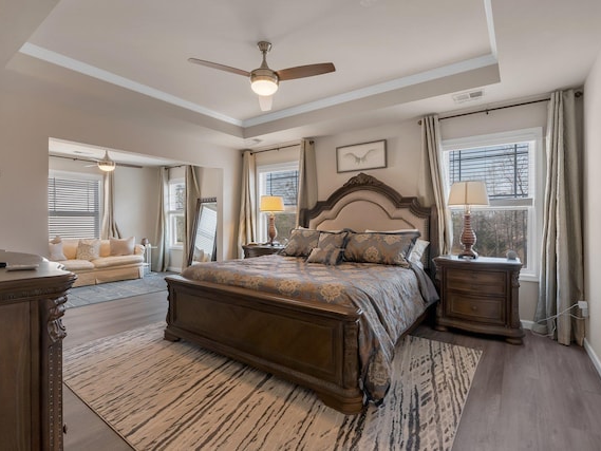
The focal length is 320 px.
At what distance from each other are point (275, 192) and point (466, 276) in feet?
11.5

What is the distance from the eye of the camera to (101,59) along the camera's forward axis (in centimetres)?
320

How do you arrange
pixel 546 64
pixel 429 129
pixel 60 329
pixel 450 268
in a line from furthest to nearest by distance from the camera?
pixel 429 129 > pixel 450 268 > pixel 546 64 > pixel 60 329

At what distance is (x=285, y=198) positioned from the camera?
5618 millimetres

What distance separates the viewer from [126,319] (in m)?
3.94

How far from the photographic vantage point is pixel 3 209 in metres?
3.28

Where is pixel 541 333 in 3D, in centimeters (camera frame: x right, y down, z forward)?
(248, 111, 332)

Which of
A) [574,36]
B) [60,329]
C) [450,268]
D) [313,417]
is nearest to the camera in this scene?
[60,329]

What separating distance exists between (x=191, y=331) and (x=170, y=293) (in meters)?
0.47

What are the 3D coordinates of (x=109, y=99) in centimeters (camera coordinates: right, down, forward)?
(-214, -141, 362)

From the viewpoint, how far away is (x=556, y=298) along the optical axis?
10.6 feet

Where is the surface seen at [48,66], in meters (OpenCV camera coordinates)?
(-2.42, -1.53, 3.09)

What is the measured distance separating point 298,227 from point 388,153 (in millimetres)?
1714

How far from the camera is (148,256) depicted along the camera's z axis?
7.60 meters

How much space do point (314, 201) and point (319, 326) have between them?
3.14m

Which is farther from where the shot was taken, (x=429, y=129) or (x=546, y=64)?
(x=429, y=129)

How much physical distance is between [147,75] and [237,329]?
2.89 m

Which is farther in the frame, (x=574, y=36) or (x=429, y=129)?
(x=429, y=129)

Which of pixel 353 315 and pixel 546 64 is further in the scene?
pixel 546 64

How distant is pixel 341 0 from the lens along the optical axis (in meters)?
2.36

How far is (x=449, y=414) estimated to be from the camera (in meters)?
2.01

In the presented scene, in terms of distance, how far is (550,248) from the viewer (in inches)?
129

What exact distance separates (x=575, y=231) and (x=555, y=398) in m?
1.78
